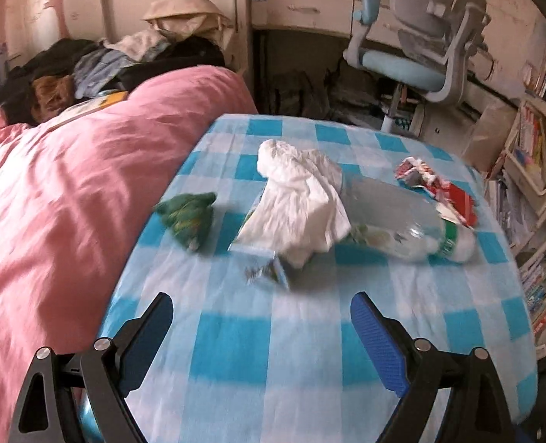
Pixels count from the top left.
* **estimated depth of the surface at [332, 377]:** 0.144 meters
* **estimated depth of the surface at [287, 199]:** 0.186 meters
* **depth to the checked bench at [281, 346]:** 0.161 meters
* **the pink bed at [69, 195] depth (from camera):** 0.195 meters
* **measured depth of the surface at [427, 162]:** 0.341 meters
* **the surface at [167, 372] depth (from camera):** 0.137 meters
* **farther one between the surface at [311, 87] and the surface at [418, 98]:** The surface at [311, 87]
